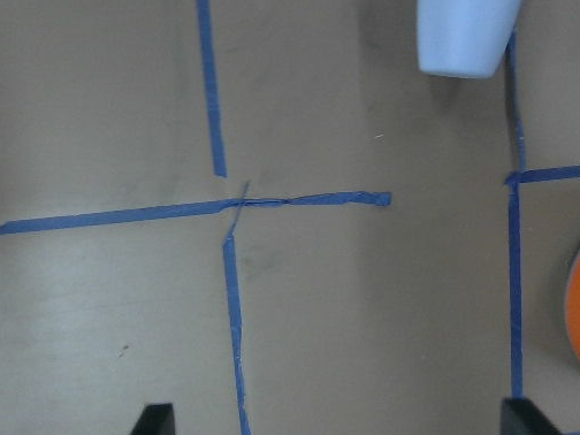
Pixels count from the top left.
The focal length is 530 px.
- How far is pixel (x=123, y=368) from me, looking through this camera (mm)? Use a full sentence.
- From the lens, pixel (x=123, y=368) is about 441 mm away.
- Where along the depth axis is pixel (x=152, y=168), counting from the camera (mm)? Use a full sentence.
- The distance from the camera to pixel (x=152, y=168) comes out to 421 mm.
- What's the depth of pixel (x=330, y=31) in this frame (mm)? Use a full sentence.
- Looking through the camera, pixel (x=330, y=31) is about 413 mm away.
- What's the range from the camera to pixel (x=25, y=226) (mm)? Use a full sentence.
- The estimated depth of pixel (x=25, y=226) from the camera is 423 mm.
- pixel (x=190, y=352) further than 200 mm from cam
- yes
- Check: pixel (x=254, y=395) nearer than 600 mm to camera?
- yes
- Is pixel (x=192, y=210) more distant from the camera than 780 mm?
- no
